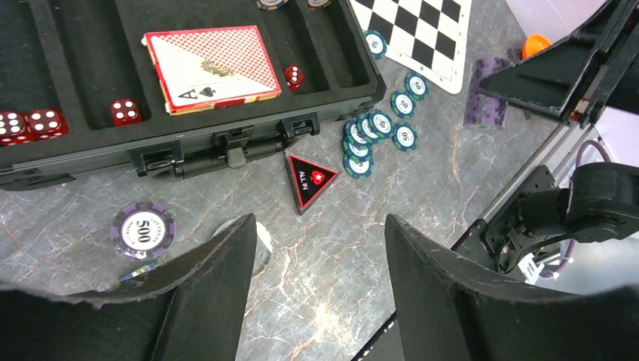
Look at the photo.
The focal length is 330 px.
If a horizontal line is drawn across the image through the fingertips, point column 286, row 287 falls below it.
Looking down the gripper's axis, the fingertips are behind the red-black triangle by 5.7 inches.
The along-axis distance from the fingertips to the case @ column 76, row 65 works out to 5.6 inches.
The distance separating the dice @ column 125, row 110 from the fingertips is 7.2 inches.
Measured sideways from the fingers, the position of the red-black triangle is 0.4 inches left.
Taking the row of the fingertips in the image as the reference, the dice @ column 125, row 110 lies above it.
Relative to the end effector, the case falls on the left.
